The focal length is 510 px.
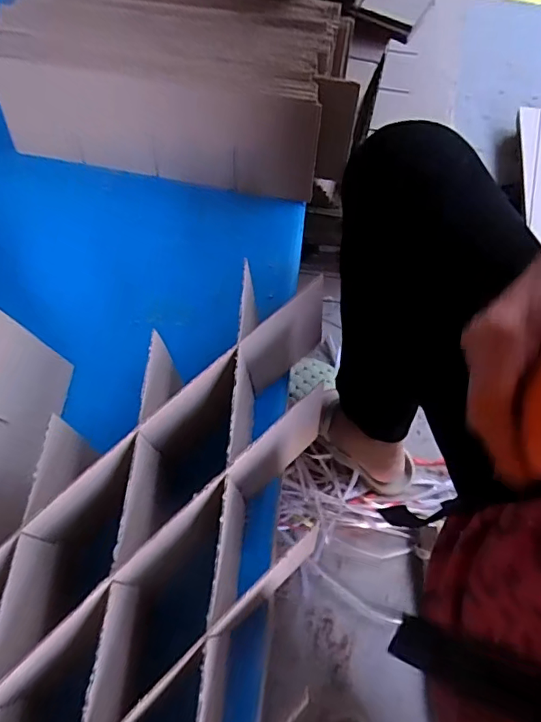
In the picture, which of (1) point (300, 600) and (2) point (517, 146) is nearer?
(1) point (300, 600)

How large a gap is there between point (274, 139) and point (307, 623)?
0.567m

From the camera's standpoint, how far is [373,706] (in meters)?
0.612

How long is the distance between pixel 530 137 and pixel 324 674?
3.286ft

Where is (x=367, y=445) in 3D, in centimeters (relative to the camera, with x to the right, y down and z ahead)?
(12.4, 10.7, 65.1)

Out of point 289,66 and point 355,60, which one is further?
point 355,60

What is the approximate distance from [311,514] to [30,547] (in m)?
0.427

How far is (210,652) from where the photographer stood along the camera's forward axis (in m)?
0.278

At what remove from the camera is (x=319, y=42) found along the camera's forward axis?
0.522 metres

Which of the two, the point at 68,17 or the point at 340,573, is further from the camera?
the point at 340,573

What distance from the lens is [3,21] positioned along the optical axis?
54.9 centimetres

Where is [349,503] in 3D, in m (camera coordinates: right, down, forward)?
(0.106, 0.191, 0.690)

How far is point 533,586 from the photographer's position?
0.267 metres

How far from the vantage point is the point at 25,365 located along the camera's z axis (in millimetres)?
415

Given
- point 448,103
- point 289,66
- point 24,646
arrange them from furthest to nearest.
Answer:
point 448,103 > point 289,66 > point 24,646

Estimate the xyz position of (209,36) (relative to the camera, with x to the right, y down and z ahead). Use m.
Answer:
(-0.063, -0.334, 0.524)

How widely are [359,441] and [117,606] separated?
418 mm

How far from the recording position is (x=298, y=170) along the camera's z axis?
522mm

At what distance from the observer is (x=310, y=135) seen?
0.495 m

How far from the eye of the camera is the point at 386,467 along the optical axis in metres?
0.649

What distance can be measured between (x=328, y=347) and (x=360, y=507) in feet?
0.828

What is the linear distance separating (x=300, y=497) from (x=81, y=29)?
60.5cm

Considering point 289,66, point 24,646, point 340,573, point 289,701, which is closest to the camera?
point 24,646
